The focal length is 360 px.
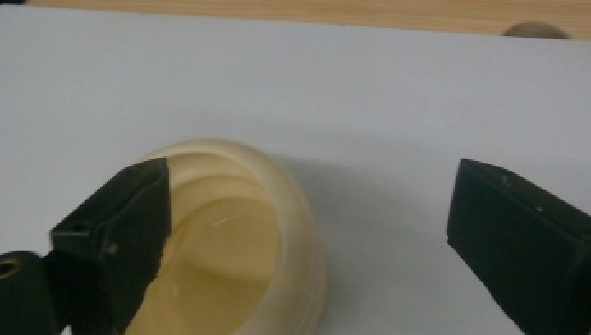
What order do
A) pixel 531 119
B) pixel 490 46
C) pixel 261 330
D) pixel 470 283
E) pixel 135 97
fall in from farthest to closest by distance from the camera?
1. pixel 135 97
2. pixel 490 46
3. pixel 531 119
4. pixel 470 283
5. pixel 261 330

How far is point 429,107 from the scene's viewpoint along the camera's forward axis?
25.8cm

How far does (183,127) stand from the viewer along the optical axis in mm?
279

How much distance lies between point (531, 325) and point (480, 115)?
0.667 feet

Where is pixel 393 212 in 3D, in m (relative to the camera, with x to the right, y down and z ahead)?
(0.061, 0.028, 0.230)

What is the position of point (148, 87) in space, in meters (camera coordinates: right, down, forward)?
(-0.128, -0.070, 0.302)

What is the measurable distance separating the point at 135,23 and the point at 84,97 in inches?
3.60

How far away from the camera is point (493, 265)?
8.4cm

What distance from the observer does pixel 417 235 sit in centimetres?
22.2

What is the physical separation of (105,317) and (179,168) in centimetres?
10.5

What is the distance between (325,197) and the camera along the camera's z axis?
240mm

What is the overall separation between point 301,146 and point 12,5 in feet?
1.286

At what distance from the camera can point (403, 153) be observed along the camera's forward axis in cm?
24.6

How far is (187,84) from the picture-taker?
0.976ft

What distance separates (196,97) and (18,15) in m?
0.266

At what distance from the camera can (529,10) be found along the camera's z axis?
0.307 meters

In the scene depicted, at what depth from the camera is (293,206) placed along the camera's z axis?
138 millimetres

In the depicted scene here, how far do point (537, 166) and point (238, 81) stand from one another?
0.218 metres

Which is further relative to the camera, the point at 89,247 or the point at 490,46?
the point at 490,46

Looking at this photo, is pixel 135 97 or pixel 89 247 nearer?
pixel 89 247

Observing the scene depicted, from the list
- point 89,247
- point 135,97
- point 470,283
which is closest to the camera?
point 89,247

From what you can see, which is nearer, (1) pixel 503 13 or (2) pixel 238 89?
(2) pixel 238 89

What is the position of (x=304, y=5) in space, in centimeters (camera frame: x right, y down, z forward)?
(0.9, -15.8, 34.5)
